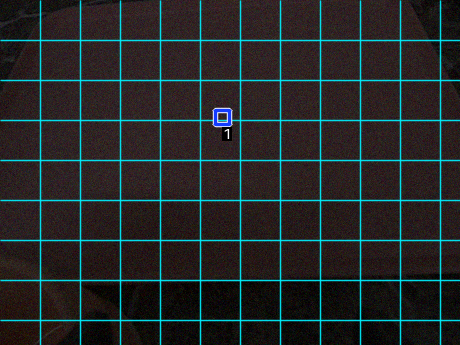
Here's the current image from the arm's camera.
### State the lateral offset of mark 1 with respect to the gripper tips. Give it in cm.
Left by 0.6 centimetres.

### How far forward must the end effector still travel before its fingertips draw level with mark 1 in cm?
18.2 centimetres.

